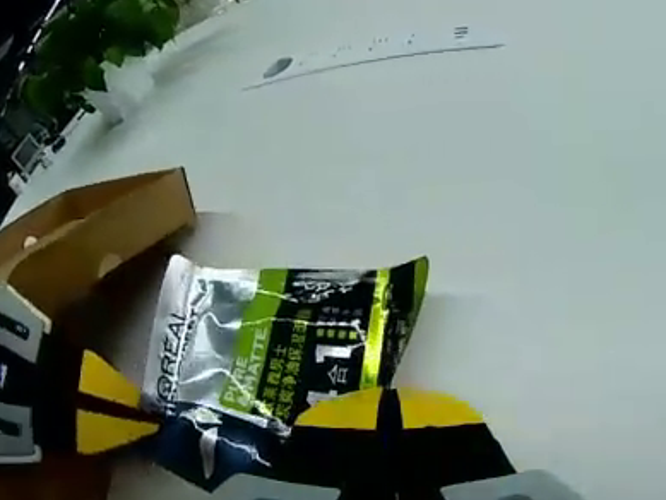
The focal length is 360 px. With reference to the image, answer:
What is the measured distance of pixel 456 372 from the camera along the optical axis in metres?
0.135

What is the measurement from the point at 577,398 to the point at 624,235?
80 mm

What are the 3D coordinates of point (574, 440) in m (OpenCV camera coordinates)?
(0.085, 0.074, 0.098)

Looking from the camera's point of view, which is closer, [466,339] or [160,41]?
[466,339]

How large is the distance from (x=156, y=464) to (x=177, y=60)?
840 millimetres

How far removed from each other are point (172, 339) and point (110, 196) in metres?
0.206

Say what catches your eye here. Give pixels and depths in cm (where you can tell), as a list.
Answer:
- potted plant (96, 23)
- pouch (288, 353): 15.6 cm
- thin grey strip (362, 45): 33.2 cm
- brown shoe box (79, 237): 17.0 cm

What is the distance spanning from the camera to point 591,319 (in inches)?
4.64

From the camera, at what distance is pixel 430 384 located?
136 millimetres

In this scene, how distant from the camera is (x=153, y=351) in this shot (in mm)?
184

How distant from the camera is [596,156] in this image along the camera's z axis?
153 mm

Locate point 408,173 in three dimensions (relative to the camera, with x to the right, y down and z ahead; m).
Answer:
(0.043, -0.044, 0.204)

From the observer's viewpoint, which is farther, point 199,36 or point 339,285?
point 199,36

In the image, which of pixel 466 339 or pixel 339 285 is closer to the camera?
pixel 466 339

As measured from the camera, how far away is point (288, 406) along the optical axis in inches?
5.70

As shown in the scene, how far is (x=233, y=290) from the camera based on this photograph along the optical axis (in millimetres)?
190

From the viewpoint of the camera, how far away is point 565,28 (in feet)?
0.735

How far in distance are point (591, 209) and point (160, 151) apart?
0.442 metres
